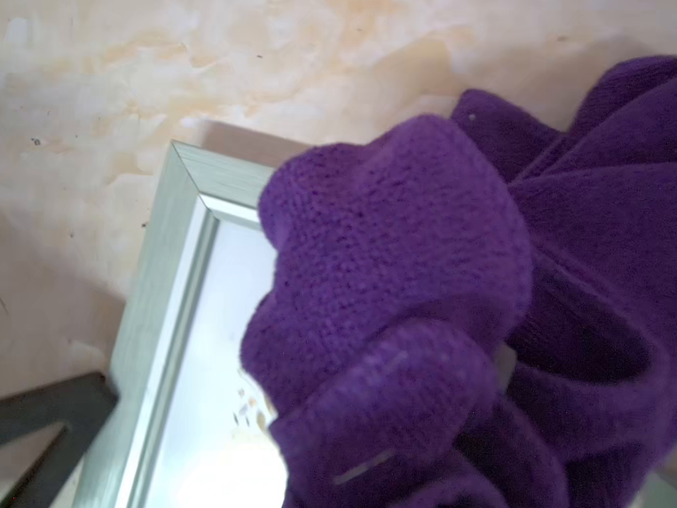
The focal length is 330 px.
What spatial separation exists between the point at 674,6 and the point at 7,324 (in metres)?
0.337

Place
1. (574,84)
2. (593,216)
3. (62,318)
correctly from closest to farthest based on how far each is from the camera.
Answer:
(593,216) → (574,84) → (62,318)

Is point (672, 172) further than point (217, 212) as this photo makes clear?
No

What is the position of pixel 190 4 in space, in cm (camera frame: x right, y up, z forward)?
(-7.4, 11.7, 16.7)

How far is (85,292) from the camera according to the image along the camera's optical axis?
6.56 inches

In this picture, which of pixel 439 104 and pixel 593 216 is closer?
pixel 593 216

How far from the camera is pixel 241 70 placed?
6.30 inches

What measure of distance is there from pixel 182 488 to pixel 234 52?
19.0 centimetres

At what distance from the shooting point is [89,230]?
6.63 inches

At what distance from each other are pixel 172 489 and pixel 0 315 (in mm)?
126

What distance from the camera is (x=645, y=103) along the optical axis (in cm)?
10.6

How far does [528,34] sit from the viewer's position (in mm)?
140

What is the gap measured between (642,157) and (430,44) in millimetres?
91

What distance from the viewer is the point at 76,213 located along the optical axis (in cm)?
17.0

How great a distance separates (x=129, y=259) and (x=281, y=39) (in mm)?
123

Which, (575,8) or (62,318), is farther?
(62,318)

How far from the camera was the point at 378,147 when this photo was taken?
75mm

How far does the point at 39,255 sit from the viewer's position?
0.566 feet

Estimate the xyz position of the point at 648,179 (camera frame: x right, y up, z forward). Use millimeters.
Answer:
(93, 21, 98)

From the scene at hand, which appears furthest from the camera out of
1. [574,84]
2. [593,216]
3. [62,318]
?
[62,318]

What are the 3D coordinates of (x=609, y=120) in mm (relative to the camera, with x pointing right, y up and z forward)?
(88, 40, 106)

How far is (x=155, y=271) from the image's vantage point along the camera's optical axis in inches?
6.09

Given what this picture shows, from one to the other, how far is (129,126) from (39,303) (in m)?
0.097
